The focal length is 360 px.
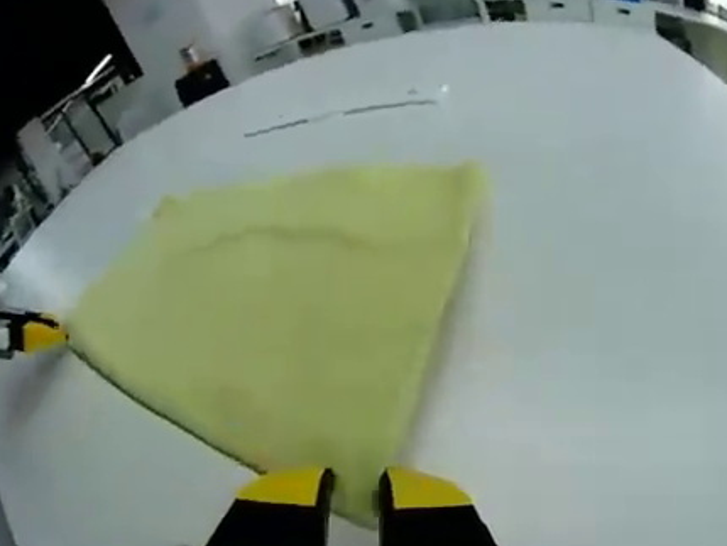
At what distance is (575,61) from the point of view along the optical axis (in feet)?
1.186

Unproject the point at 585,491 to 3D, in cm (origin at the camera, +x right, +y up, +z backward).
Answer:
(7.6, -7.0, -8.6)

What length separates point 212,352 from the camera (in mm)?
179

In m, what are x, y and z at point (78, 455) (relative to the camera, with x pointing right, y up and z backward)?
(-0.196, -0.122, -0.164)

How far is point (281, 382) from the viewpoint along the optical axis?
149mm

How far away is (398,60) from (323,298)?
54.6 centimetres

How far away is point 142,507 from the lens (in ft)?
0.422

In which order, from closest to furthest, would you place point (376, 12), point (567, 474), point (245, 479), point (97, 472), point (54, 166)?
point (567, 474)
point (245, 479)
point (97, 472)
point (376, 12)
point (54, 166)

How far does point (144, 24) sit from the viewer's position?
83.83 inches

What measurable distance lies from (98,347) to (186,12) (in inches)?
118.51

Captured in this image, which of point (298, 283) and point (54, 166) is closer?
point (298, 283)

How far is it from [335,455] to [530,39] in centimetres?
68.7

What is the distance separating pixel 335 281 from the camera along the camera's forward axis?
0.182 metres

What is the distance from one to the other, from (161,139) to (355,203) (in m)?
0.903

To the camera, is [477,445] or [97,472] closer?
[477,445]

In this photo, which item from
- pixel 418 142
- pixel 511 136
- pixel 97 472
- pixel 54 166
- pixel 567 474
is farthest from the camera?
pixel 54 166

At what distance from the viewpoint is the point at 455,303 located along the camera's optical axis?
0.515ft

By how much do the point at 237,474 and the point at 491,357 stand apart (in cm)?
11.8

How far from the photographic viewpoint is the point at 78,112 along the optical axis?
357.3 cm

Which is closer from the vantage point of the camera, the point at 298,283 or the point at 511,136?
the point at 298,283

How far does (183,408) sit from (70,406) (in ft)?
0.480

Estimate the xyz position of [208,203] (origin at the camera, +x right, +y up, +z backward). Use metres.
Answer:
(-0.154, 0.072, -0.332)

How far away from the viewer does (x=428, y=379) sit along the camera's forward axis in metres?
0.136
